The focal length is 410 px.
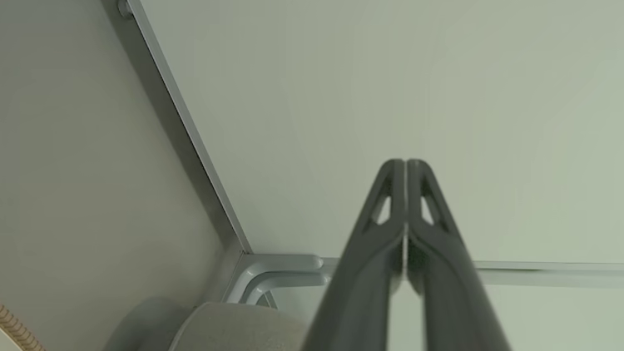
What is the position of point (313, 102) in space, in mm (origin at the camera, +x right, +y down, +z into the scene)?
(3, -115, 646)

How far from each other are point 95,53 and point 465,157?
0.586m

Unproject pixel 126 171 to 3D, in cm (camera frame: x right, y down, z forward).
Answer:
(-29.1, -0.8, 71.2)

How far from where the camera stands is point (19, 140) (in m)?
0.547

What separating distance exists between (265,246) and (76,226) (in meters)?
0.379

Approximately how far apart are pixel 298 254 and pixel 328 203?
0.603 feet

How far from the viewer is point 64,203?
60.8cm

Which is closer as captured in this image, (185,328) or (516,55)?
(516,55)

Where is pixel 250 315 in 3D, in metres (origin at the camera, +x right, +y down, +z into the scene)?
(-0.098, 0.230, 0.713)

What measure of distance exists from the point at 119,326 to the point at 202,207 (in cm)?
27.9

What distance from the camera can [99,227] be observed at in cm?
66.4

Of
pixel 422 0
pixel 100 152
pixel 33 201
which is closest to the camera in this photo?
pixel 422 0

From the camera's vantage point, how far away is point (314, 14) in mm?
551

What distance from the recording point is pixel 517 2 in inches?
17.98

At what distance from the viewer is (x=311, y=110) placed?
0.657 m

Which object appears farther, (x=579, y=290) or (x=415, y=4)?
(x=579, y=290)

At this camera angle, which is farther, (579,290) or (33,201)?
(579,290)

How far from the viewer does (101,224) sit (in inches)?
26.37

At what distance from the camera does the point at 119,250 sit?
0.701 metres

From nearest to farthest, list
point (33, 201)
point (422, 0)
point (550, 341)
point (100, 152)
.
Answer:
point (422, 0) < point (33, 201) < point (100, 152) < point (550, 341)

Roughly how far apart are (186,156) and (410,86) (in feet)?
1.596

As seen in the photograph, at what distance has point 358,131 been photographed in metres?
0.661

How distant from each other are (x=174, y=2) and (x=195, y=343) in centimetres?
50.5
